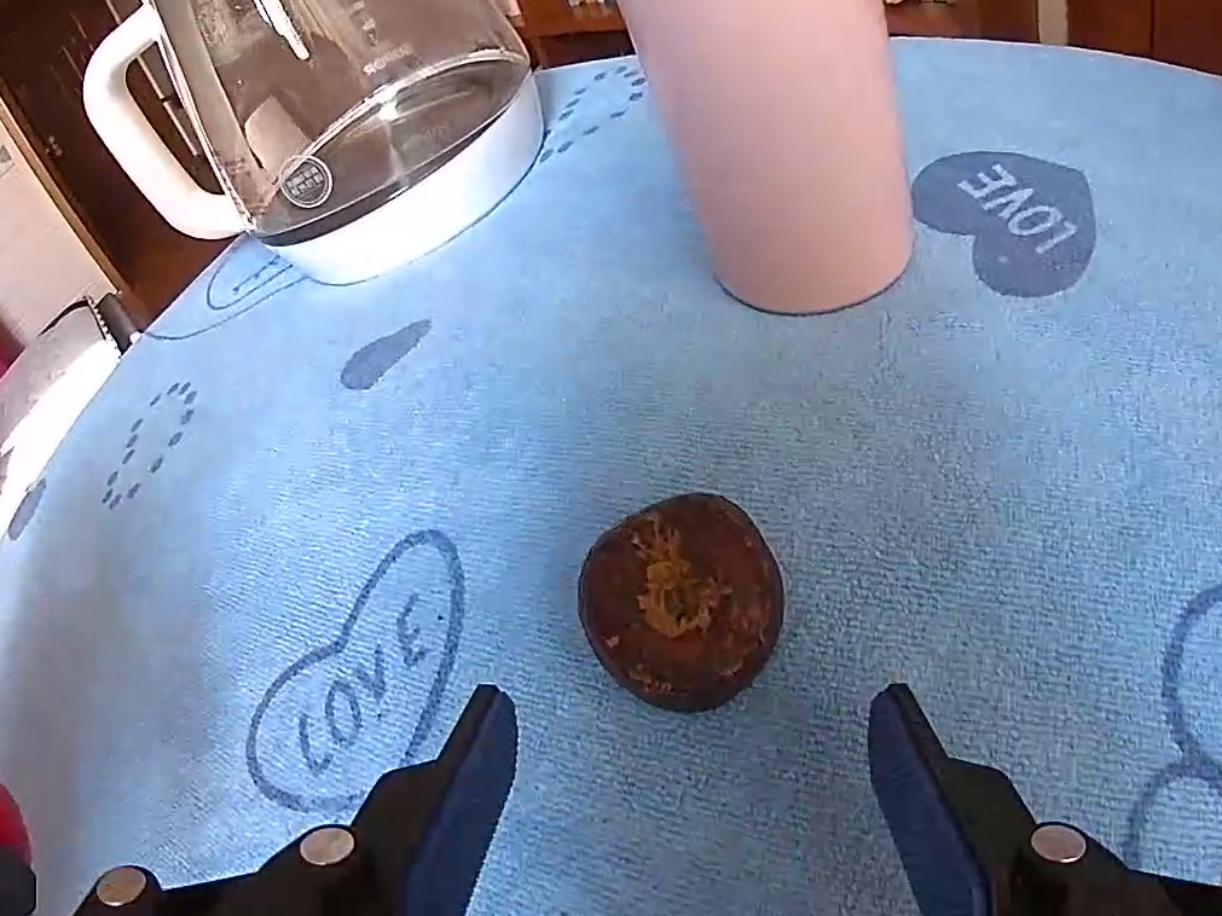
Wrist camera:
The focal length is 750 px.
<question>To pick up the dark brown round fruit, how wide is it across? Give it in meters.</question>
<answer>0.040 metres</answer>
<question>Distance of the dark brown round fruit from the lens? Give it in meters.</question>
<answer>0.139 metres</answer>
